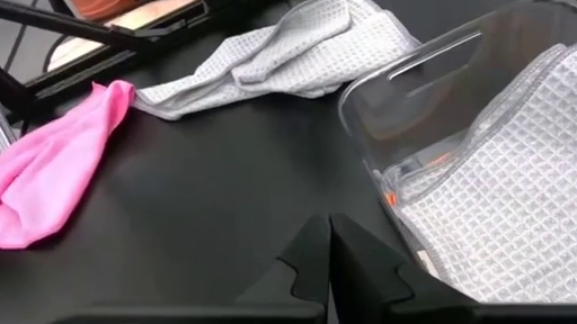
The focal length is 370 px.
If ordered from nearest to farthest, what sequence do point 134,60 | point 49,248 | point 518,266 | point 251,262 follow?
point 518,266 < point 251,262 < point 49,248 < point 134,60

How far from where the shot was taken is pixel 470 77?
0.927 feet

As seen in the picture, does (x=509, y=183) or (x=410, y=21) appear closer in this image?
(x=509, y=183)

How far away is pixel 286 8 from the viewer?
529mm

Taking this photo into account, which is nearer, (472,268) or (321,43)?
(472,268)

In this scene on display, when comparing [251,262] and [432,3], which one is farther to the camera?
[432,3]

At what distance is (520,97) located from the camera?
238 millimetres

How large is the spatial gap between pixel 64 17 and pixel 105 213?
30.1 centimetres

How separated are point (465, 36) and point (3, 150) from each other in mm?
593

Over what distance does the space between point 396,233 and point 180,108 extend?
30.6 centimetres

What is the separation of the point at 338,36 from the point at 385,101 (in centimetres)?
18.7

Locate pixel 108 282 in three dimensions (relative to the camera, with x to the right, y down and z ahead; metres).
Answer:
(-0.176, 0.119, 0.356)

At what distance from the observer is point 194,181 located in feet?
1.298

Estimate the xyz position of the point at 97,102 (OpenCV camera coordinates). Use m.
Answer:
(-0.264, -0.081, 0.504)

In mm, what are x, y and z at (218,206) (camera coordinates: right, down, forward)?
(-71, 45, 367)

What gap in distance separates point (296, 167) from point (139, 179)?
193mm

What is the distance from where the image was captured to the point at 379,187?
0.313 meters

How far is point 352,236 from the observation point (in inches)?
3.37

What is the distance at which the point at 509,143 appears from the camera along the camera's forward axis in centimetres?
24.5

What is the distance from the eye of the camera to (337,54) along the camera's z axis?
415 millimetres

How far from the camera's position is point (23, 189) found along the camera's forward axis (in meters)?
0.441

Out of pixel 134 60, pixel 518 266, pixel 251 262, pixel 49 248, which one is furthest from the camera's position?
pixel 134 60

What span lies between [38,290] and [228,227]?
21.6cm
